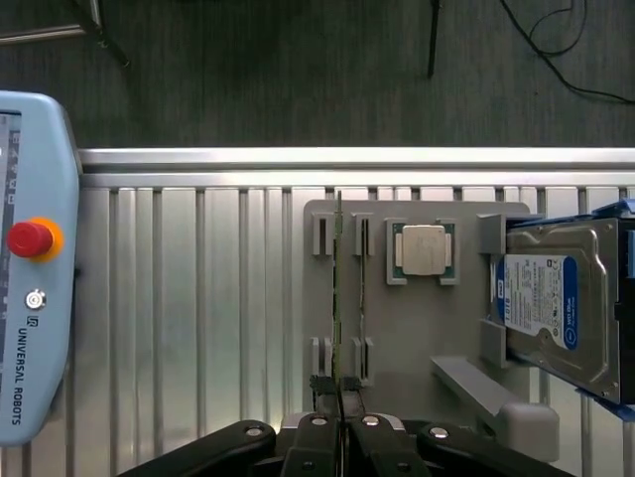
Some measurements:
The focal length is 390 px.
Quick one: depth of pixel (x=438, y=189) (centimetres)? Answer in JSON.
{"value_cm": 36.5}
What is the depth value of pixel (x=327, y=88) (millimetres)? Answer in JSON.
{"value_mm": 1215}
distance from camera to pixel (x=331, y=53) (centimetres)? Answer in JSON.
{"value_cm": 122.0}
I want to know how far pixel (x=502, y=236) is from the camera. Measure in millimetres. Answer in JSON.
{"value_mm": 320}
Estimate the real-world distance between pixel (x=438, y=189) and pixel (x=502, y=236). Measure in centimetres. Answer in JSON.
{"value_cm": 7.4}
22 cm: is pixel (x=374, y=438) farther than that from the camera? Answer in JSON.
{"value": false}
